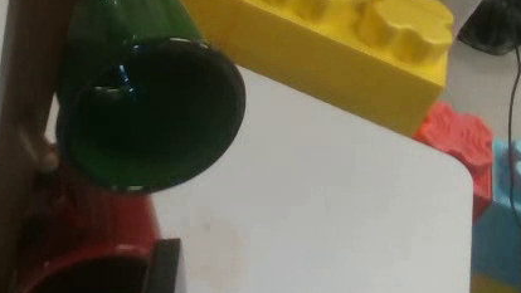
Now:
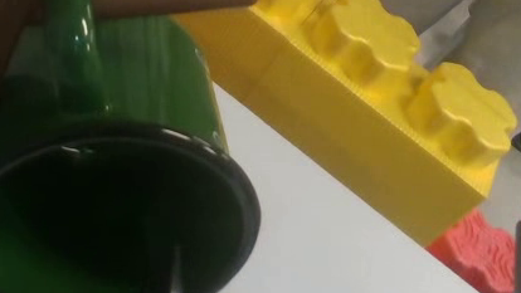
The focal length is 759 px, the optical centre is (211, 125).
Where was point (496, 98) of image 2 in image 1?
[431, 2]
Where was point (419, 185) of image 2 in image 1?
[386, 92]
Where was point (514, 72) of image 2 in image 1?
out of view
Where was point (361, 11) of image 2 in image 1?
out of view
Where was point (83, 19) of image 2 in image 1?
out of view
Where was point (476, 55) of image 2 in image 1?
out of view
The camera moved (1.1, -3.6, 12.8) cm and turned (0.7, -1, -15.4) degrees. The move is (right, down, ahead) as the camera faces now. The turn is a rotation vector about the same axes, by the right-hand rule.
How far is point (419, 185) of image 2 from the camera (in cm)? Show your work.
In image 1: (386, 92)
Lens distortion: small
Without the rotation = (386, 92) rotated by (-0.7, 1, 15.4) degrees = (401, 151)
Parallax in y = 151 - 185 = -34 px
Pixels from centre = 151 - 125 = 26 px
Depth = (focal length * move down - pixels from centre * move ahead) / parallax = (759 * (-3.6) - 26 * 12.8) / (-34) = (-2732.4 - 332.8) / (-34) = -3065.2 / (-34) = 90.2 cm
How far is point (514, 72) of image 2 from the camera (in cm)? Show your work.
In image 1: out of view, so can't triangulate
Depth by eye ~ 96.9 cm
